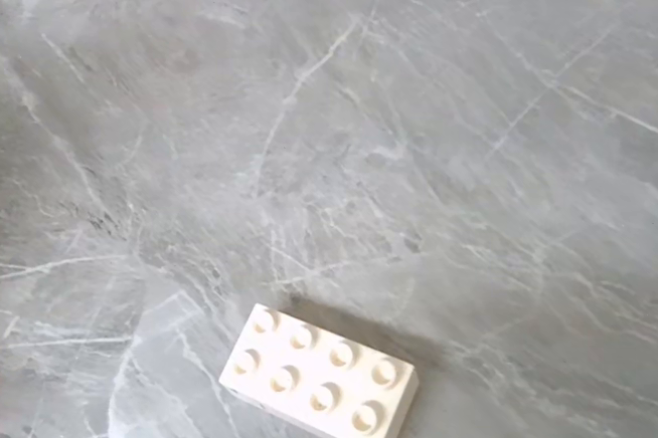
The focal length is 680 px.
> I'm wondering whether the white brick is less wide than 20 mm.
No.
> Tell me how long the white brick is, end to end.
Approx. 66 mm.
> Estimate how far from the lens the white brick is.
Approx. 234 mm.
